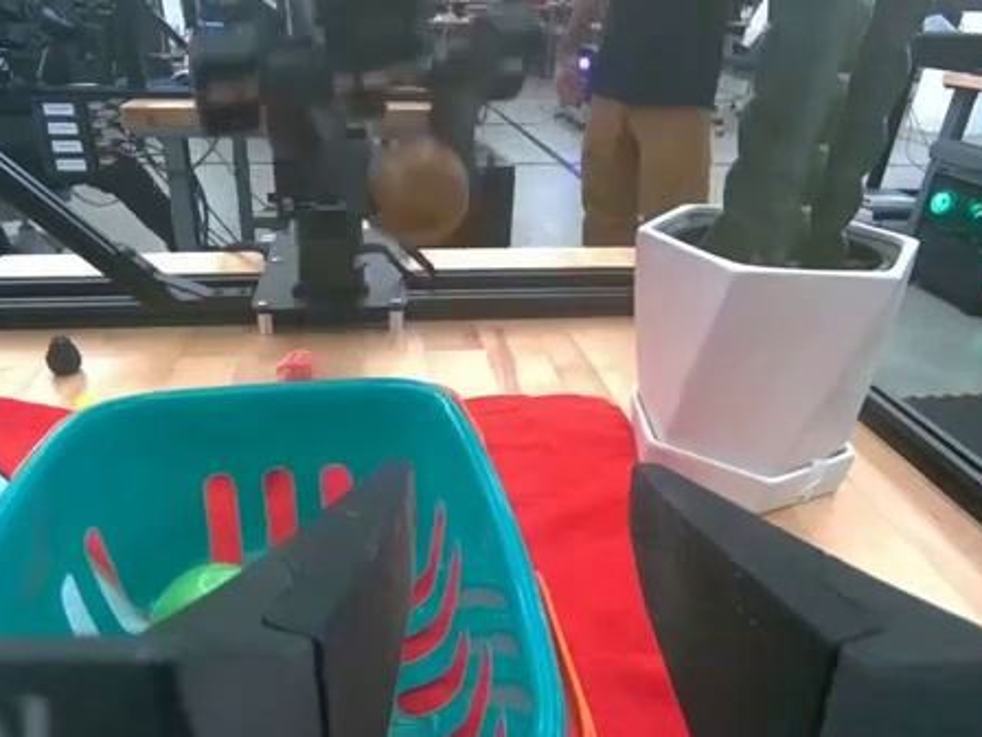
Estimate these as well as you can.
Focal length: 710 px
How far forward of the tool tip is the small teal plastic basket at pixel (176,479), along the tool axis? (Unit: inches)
Something like 7.5 in.

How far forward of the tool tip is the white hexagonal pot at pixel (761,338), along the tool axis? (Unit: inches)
Something like 9.5 in.

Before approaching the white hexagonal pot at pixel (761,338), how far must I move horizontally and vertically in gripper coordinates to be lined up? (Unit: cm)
Move 14.2 cm right and 4.3 cm down.

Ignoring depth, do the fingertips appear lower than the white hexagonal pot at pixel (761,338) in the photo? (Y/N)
Y.

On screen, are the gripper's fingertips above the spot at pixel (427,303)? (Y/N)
N.

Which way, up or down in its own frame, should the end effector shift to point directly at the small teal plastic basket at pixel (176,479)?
Move down.

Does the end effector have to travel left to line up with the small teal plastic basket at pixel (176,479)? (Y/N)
Y

